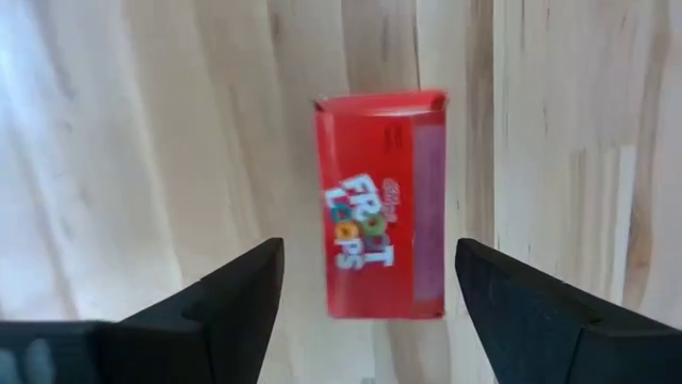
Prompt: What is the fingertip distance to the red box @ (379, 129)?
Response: approx. 0.040 meters

